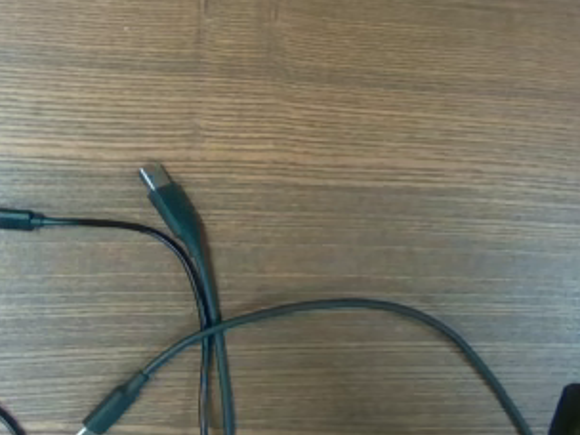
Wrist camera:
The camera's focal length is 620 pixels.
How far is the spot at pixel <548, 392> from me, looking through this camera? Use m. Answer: 0.336 meters
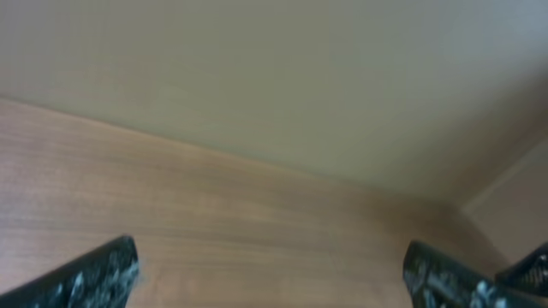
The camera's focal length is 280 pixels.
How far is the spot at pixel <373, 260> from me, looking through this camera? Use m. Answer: 0.562 meters
